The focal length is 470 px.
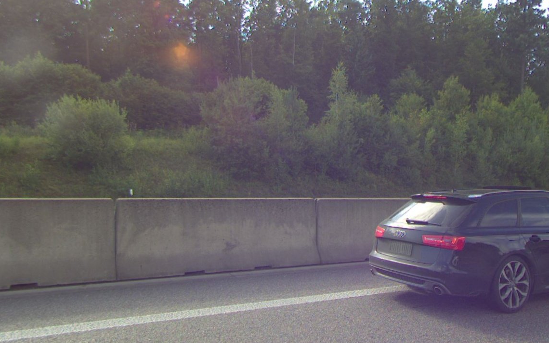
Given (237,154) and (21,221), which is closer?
(21,221)

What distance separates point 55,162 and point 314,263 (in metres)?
23.6

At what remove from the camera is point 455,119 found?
133 feet

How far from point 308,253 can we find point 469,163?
40417 millimetres

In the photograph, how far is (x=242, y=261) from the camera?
8034 mm

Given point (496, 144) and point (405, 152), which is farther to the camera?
point (496, 144)

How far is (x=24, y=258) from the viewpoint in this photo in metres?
6.76

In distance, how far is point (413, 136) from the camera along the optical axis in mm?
42448

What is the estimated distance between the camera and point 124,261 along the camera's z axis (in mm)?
7270

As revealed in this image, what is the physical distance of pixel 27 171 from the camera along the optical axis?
2568cm

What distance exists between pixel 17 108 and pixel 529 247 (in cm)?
3706

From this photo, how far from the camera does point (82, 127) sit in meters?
27.1

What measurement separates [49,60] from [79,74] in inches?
106

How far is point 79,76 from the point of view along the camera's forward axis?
37.6 m

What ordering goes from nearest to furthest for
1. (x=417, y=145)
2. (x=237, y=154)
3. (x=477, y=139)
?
(x=237, y=154) < (x=417, y=145) < (x=477, y=139)

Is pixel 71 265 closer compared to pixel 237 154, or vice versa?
pixel 71 265

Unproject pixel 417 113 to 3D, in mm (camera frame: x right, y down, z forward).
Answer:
(15500, -6016, 50246)

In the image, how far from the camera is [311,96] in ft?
195

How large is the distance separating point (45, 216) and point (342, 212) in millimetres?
4980

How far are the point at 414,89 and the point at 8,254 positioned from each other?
61.2 meters

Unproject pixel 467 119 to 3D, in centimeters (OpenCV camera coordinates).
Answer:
(1914, -495, 4565)

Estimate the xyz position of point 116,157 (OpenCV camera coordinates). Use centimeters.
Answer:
(-961, -83, 2994)

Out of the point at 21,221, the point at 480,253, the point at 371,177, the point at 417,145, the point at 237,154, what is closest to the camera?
the point at 480,253
